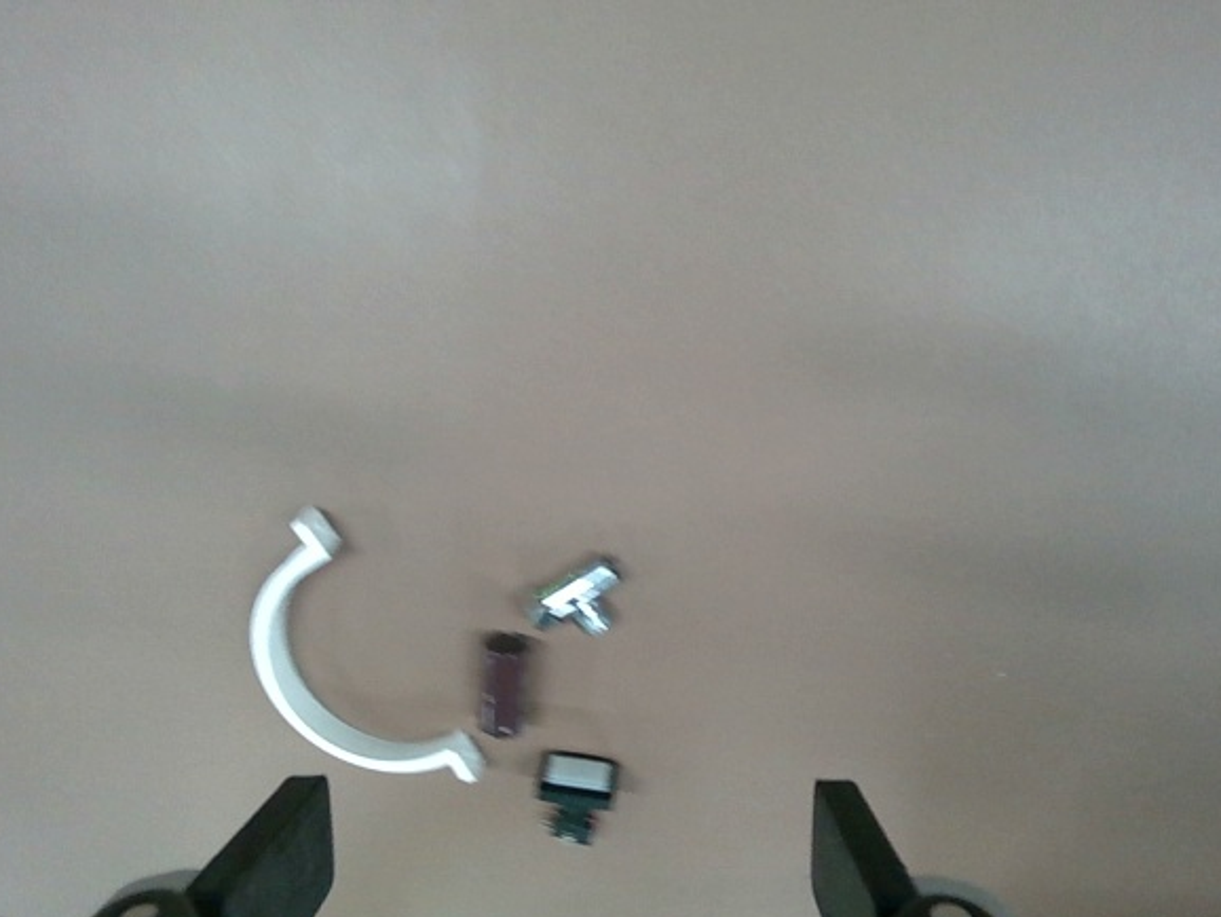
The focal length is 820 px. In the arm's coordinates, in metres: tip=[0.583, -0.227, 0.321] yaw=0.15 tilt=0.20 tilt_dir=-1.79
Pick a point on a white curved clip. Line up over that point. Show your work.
White curved clip: pixel (282, 675)
Spot straight below the gripper: (645, 468)
Offset right in the picture ≈ -0.237 m
Offset up in the picture ≈ -0.133 m
Picture right, in the arm's axes = (cos(yaw), sin(yaw)) = (cos(0.15), sin(0.15)) = (0.989, 0.149)
Picture up, in the arm's axes = (-sin(yaw), cos(yaw)) = (-0.149, 0.989)
Move = offset right × picture right + offset up × picture up = -0.237 × (0.989, 0.149) + (-0.133) × (-0.149, 0.989) = (-0.215, -0.167) m
Target = tip + move = (0.583, -0.227) + (-0.215, -0.167) = (0.368, -0.394) m
Distance to move = √((-0.215)² + (-0.167)²) = 0.272 m
Lined up to begin with (within 0.02 m)? 0.272 ≥ 0.02, so no
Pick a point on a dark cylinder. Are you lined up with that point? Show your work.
Dark cylinder: pixel (508, 679)
Spot straight below the gripper: (645, 468)
Offset right in the picture ≈ -0.086 m
Offset up in the picture ≈ -0.128 m
Picture right, in the arm's axes = (cos(yaw), sin(yaw)) = (cos(0.15), sin(0.15)) = (0.989, 0.149)
Picture up, in the arm's axes = (-sin(yaw), cos(yaw)) = (-0.149, 0.989)
Move = offset right × picture right + offset up × picture up = -0.086 × (0.989, 0.149) + (-0.128) × (-0.149, 0.989) = (-0.066, -0.139) m
Target = tip + move = (0.583, -0.227) + (-0.066, -0.139) = (0.517, -0.366) m
Distance to move = √((-0.066)² + (-0.139)²) = 0.154 m
Lined up (within 0.02 m)? 0.154 ≥ 0.02, so no
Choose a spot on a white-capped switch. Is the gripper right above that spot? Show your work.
White-capped switch: pixel (575, 784)
Spot straight below the gripper: (645, 468)
Offset right in the picture ≈ -0.046 m
Offset up in the picture ≈ -0.200 m
Picture right, in the arm's axes = (cos(yaw), sin(yaw)) = (cos(0.15), sin(0.15)) = (0.989, 0.149)
Picture up, in the arm's axes = (-sin(yaw), cos(yaw)) = (-0.149, 0.989)
Move = offset right × picture right + offset up × picture up = -0.046 × (0.989, 0.149) + (-0.200) × (-0.149, 0.989) = (-0.016, -0.205) m
Target = tip + move = (0.583, -0.227) + (-0.016, -0.205) = (0.567, -0.432) m
Distance to move = √((-0.016)² + (-0.205)²) = 0.206 m
Lined up (within 0.02 m)? 0.206 ≥ 0.02, so no
